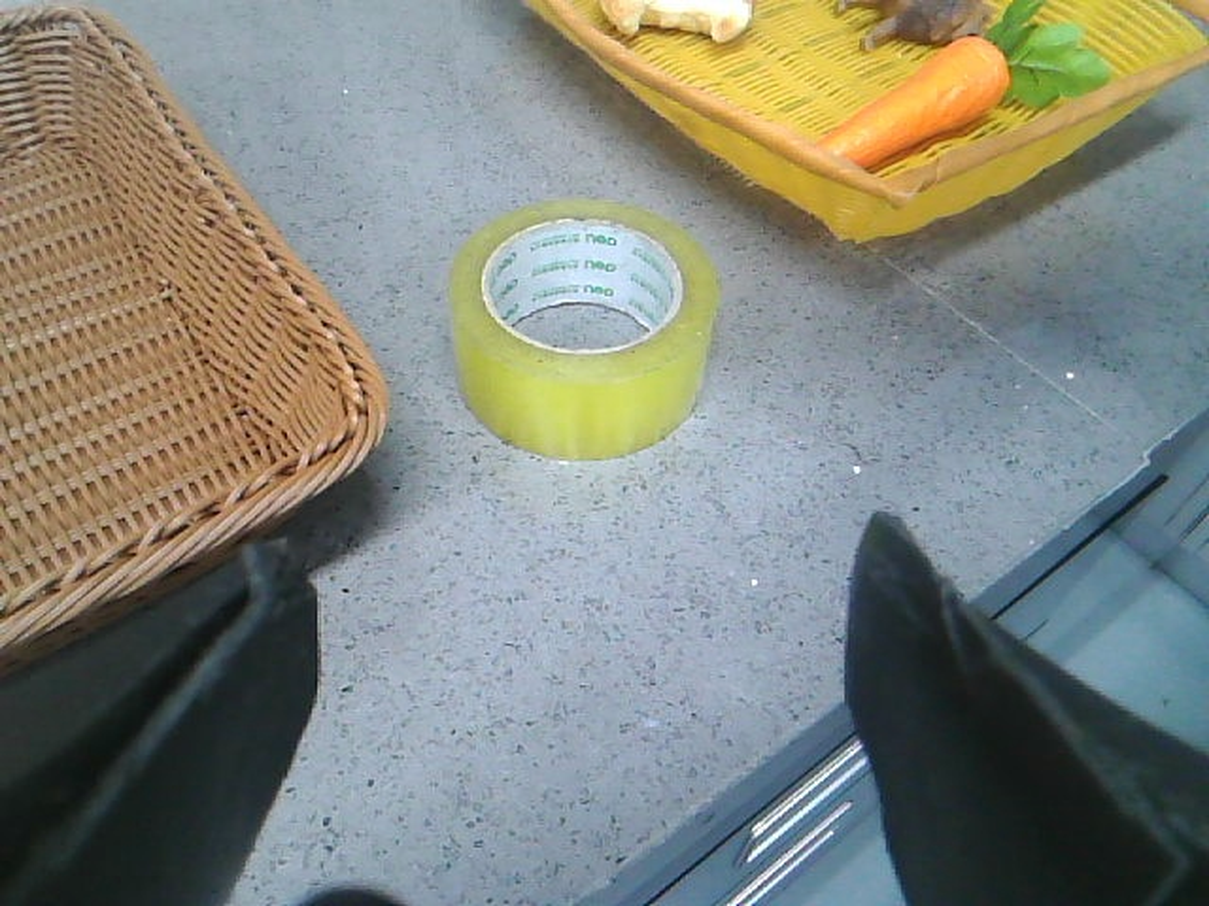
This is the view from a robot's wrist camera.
is a 50 mm opening between the fingers too small for the tape?
A. No
B. Yes
B. Yes
Which side of the image would the tape move toward on its way to the yellow basket at (800, 74), the left or the right?
A. left
B. right
B. right
quick one: in the image, would the yellow basket at (800, 74) go down or up to get to the brown wicker basket at (191, 387)?
A. up
B. down
B. down
left or right: which way does the yellow basket at (800, 74) go to reach the brown wicker basket at (191, 387)?
A. right
B. left
B. left
Going by the photo, to move the carrot to where the brown wicker basket at (191, 387) is, would you go right or left?
A. left
B. right
A. left
Which is it for the yellow basket at (800, 74) to reach the brown wicker basket at (191, 387): farther from the camera, or closer to it?
A. closer
B. farther
A. closer
